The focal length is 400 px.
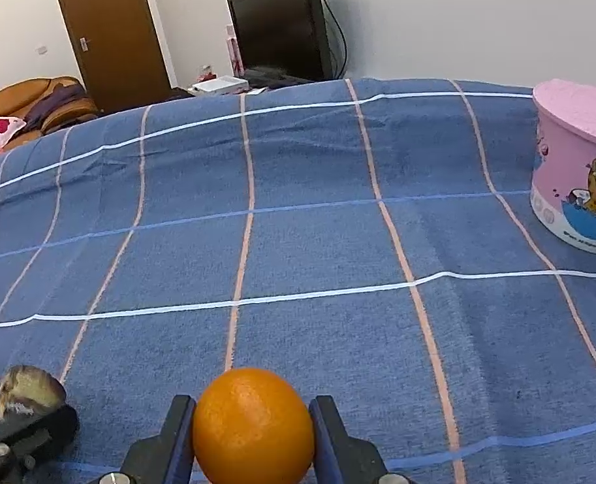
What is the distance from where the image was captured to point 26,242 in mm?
293

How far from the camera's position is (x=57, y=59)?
10.594 feet

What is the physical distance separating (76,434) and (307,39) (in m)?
1.558

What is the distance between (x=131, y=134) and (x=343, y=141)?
0.177m

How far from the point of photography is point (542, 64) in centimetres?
78.6

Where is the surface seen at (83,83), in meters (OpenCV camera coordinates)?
(-2.134, -1.736, 3.503)

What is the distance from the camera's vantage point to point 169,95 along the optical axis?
4.099m

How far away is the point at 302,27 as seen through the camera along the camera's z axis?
4.621 feet

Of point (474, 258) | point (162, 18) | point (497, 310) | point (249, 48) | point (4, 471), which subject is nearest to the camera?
point (4, 471)

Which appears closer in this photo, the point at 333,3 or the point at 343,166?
the point at 343,166

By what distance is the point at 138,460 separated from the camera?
75 mm

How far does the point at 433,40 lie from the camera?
3.541ft

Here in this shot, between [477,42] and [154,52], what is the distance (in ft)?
12.474

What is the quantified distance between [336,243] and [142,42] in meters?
4.385

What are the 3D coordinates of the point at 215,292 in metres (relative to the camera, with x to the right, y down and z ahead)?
(-0.044, 0.027, 0.210)

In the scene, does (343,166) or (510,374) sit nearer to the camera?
(510,374)

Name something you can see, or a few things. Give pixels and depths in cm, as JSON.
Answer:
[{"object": "round orange fruit", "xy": [252, 432], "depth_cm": 9.2}]

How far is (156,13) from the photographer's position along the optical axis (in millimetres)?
3582
